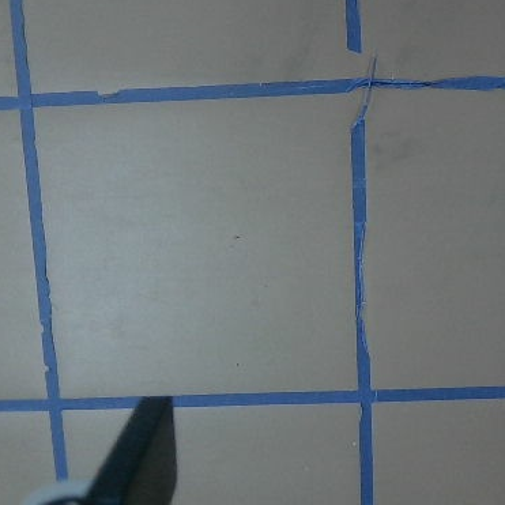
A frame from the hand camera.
Query: How far is the brown table paper at (192,248) displaced sideways from the gripper fingers in m? Roughly is fine.
Result: Left by 0.11 metres.
